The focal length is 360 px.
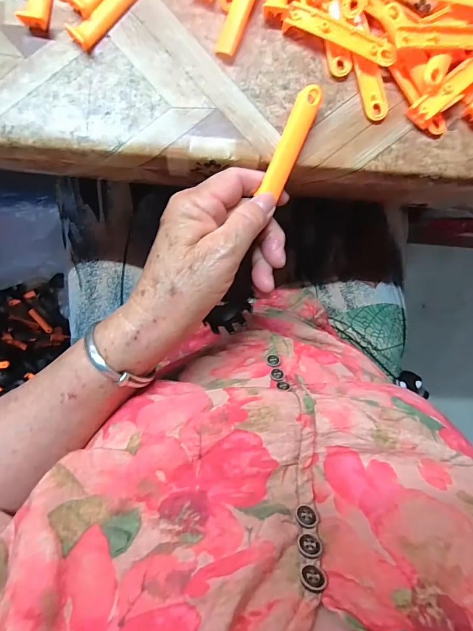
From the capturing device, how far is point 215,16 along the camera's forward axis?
0.23m

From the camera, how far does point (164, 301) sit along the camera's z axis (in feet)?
0.69

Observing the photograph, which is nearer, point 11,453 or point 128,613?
point 128,613

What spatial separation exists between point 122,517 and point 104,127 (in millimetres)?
237

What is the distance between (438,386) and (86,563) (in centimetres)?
112.8

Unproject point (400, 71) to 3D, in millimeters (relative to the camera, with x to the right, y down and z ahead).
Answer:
(111, -166, 237)

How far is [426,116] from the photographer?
0.24 metres

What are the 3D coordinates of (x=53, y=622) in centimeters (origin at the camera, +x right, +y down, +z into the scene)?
(-7.5, 12.5, 15.6)

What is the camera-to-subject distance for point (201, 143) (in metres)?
0.24

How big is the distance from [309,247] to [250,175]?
20.6 centimetres

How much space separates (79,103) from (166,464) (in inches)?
9.26

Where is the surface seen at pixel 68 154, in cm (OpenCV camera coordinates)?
(-11.8, -11.3, 23.6)

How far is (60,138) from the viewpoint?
0.747 ft

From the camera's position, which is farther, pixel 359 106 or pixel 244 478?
pixel 359 106

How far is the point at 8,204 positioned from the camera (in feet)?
1.63

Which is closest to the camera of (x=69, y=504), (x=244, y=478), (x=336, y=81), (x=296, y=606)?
(x=296, y=606)

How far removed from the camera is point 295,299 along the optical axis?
42.8cm

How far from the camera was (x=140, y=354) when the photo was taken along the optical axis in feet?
0.72

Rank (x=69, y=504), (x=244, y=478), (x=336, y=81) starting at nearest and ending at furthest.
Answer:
(x=69, y=504) → (x=244, y=478) → (x=336, y=81)

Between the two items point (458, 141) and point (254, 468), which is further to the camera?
point (458, 141)

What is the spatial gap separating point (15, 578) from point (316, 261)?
374 mm

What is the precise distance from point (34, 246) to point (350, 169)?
1.975ft

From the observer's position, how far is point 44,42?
22.0 cm
